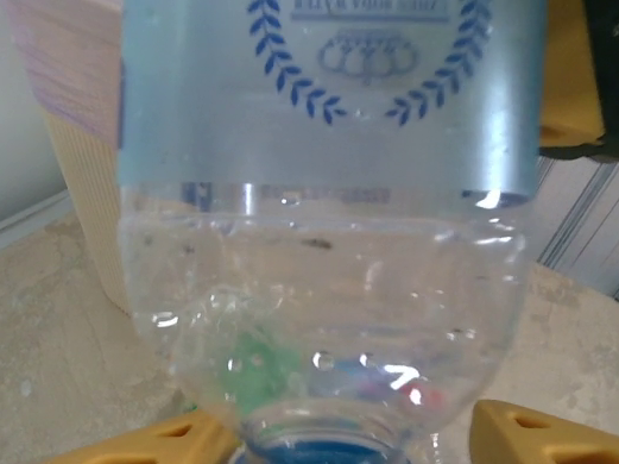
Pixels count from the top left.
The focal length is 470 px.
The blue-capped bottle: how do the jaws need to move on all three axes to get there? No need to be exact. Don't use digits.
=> zero centimetres to the left, six centimetres up and zero centimetres back
